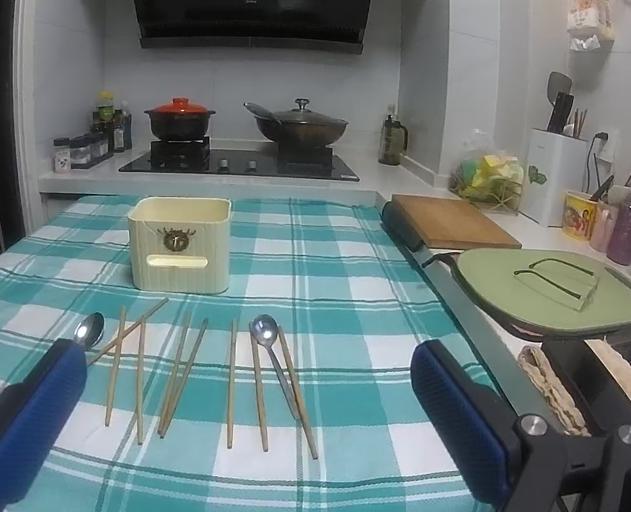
- true distance the point at x=54, y=0 to the point at x=230, y=182: 34.0 inches
- true distance the point at x=90, y=204 to the point at x=46, y=371: 41.0 inches
- true distance the point at x=403, y=456 to the point at x=178, y=134: 47.1 inches
